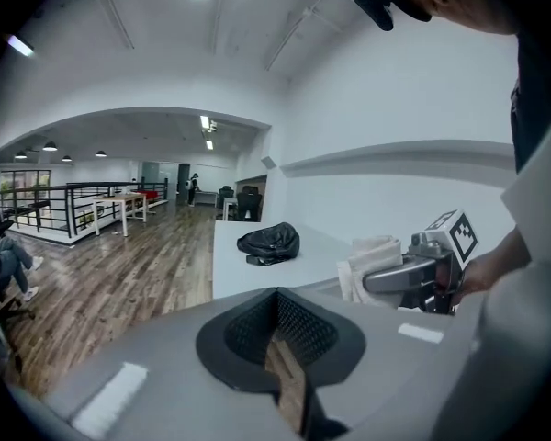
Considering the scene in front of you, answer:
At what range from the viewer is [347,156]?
1.063m

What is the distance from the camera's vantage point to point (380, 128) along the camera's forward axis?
2.189 feet

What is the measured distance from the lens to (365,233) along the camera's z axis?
3.072ft

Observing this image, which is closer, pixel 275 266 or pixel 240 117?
pixel 275 266

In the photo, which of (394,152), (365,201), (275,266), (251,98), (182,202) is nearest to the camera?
(275,266)

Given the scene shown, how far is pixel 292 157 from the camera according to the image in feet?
5.547

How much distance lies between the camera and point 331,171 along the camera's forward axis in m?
1.276

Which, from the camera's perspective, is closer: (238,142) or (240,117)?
(240,117)

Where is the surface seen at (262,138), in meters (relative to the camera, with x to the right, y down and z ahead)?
(-0.339, -2.106, 3.243)

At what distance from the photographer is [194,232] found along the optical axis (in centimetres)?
284.1

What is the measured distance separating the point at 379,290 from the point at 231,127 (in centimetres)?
444.1

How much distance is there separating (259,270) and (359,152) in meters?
1.067

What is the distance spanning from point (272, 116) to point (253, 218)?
1944mm

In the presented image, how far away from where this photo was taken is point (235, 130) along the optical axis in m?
3.576

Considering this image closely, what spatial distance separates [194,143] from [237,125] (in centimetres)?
275.3

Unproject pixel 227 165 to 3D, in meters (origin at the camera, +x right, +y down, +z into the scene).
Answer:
(-2.105, -2.398, 5.672)

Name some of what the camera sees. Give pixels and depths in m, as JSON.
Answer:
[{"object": "cloth", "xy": [371, 264], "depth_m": 0.161}, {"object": "backpack", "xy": [269, 241], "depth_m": 0.769}]

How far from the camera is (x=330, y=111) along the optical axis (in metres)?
1.076
